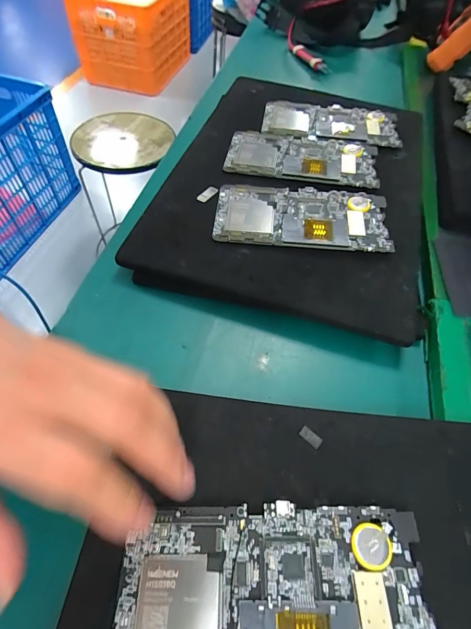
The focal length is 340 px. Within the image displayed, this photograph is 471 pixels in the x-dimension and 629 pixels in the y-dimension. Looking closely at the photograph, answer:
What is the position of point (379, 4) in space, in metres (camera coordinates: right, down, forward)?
(0.260, -0.558, 0.602)

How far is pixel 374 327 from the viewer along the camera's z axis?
0.253 meters

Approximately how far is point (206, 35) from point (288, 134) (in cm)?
257.5

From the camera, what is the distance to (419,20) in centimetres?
56.4

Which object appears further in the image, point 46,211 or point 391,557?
point 46,211

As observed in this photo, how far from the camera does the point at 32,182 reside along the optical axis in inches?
47.44

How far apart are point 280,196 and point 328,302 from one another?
0.402 ft

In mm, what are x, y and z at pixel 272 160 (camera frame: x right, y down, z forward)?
(39, -161, 349)

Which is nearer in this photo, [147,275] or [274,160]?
[147,275]

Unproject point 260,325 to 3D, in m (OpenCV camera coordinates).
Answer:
(0.021, 0.009, 0.282)

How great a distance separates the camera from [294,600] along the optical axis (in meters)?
0.169

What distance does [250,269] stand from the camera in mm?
285

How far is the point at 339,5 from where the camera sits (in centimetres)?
51.4

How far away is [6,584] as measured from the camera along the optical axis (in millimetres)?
134

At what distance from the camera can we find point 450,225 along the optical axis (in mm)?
329

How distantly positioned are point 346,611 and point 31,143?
1.520 m

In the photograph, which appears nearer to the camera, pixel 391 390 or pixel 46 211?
pixel 391 390

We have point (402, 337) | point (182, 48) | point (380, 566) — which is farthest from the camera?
point (182, 48)

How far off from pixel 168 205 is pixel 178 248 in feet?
0.180

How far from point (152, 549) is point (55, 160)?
4.757 feet

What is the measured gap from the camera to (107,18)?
175.8cm

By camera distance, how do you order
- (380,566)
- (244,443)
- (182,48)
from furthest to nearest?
(182,48) → (244,443) → (380,566)

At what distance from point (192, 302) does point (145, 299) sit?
4.1 cm
